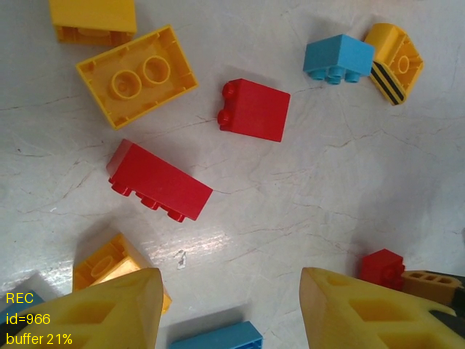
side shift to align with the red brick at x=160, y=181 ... 1.3 in to the left
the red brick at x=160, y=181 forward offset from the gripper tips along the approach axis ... 2.1 in
